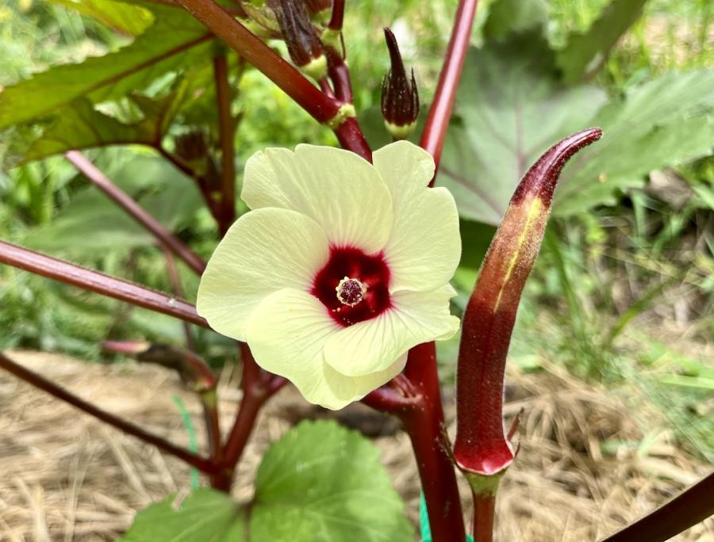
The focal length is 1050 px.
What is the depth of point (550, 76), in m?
0.529
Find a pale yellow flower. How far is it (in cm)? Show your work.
Position in the image: (335, 267)
Edges: (261, 364), (425, 153)
Span in the image = √((425 − 261)² + (364 − 153)²) = 267 px
True span ≈ 8.4 cm
Depth = focal length × true span ÷ span in the image = 1050 × 8.4 ÷ 267 = 33.0 cm
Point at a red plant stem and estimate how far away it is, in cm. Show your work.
Position in the image: (224, 143)
Edges: (221, 55), (224, 234)
Span in the image = √((224 − 221)² + (234 − 55)²) = 179 px
True span ≈ 7.9 cm
Depth = focal length × true span ÷ span in the image = 1050 × 7.9 ÷ 179 = 46.3 cm
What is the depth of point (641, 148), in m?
0.462
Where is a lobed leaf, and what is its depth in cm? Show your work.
Position in the image: (105, 126)
Edges: (24, 153), (185, 99)
Span in the image = √((185 − 24)² + (153 − 99)²) = 170 px
True span ≈ 7.2 cm
Depth = focal length × true span ÷ span in the image = 1050 × 7.2 ÷ 170 = 44.5 cm
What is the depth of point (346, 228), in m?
0.338
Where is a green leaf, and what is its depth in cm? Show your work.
Position in the image: (508, 124)
Edges: (458, 209), (549, 51)
Span in the image = √((549 − 458)² + (209 − 51)²) = 182 px
True span ≈ 9.0 cm
Depth = focal length × true span ÷ span in the image = 1050 × 9.0 ÷ 182 = 51.9 cm
